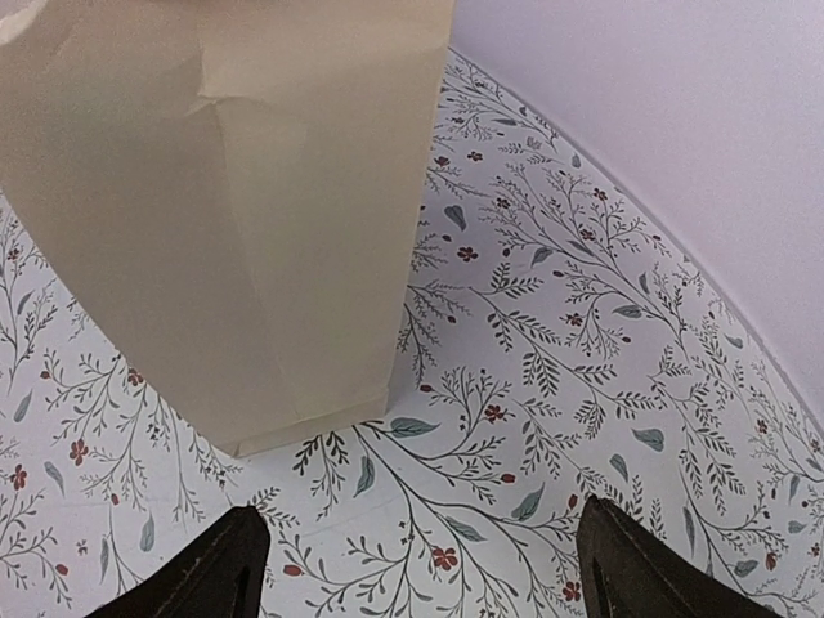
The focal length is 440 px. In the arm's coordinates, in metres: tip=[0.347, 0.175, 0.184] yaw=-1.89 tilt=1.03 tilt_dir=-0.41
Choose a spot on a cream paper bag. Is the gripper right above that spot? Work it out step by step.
Cream paper bag: at (213, 160)
Going straight down, the gripper lands at: (381, 550)
Gap right in the picture ≈ -0.054 m
Gap up in the picture ≈ 0.074 m
Picture right, in the arm's axes = (cos(yaw), sin(yaw)) = (cos(-1.89), sin(-1.89)) = (-0.314, -0.949)
Picture up, in the arm's axes = (-sin(yaw), cos(yaw)) = (0.949, -0.314)
Move = gap right × picture right + gap up × picture up = -0.054 × (-0.314, -0.949) + 0.074 × (0.949, -0.314) = (0.087, 0.028) m
Goal = tip + move = (0.347, 0.175) + (0.087, 0.028) = (0.434, 0.203) m
Length of the move = √(0.087² + 0.028²) = 0.091 m
Lined up (within 0.02 m)? 0.091 ≥ 0.02, so no
